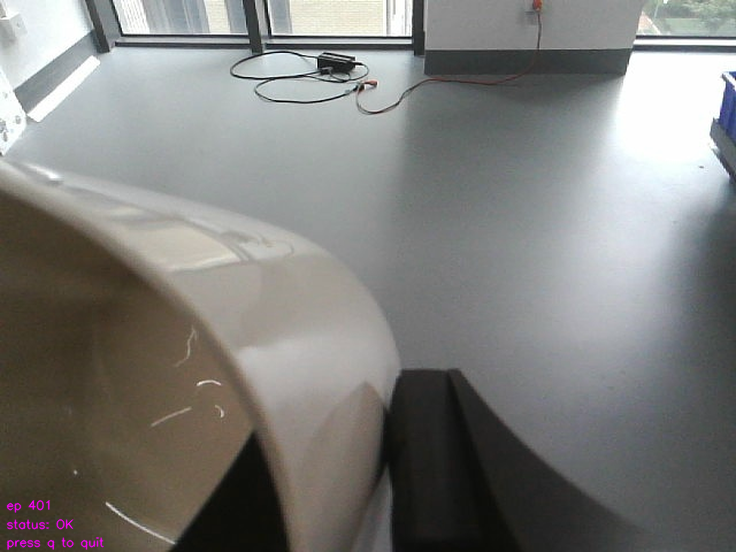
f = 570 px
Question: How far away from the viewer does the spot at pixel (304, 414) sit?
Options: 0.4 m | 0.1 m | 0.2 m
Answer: 0.1 m

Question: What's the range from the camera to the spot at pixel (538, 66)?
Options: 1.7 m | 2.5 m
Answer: 2.5 m

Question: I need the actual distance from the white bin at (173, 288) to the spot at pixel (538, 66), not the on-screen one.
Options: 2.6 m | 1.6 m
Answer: 2.6 m

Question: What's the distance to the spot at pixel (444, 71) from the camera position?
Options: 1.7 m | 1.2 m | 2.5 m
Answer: 2.5 m

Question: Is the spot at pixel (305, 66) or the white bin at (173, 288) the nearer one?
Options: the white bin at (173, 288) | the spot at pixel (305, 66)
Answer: the white bin at (173, 288)

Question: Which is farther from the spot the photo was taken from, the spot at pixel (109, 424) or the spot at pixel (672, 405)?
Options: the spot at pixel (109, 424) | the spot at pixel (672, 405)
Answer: the spot at pixel (672, 405)

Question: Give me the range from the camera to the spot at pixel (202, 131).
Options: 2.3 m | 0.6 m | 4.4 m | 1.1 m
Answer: 2.3 m

